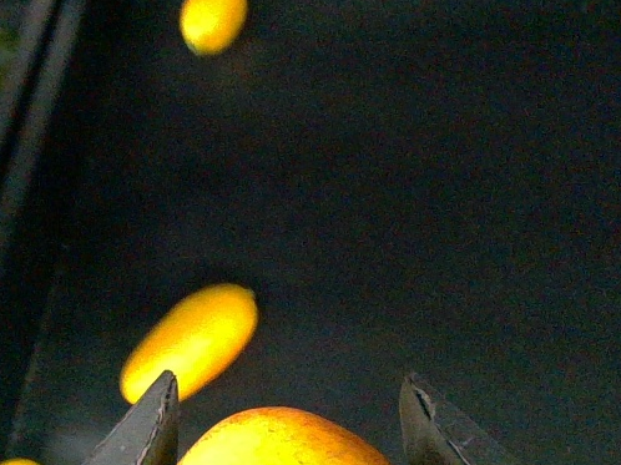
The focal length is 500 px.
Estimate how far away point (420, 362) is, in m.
0.382
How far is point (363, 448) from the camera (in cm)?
8.0
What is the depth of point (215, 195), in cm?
49.5
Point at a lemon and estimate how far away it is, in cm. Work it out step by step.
Location: (213, 18)
Opposite edges: (184, 1), (239, 29)
Apparent size = √((239 − 184)² + (29 − 1)²) = 62 px
Physical size ≈ 7.4 cm
Distance from the camera = focal length × physical size ÷ apparent size = 500 × 7.4 ÷ 62 = 59.7 cm
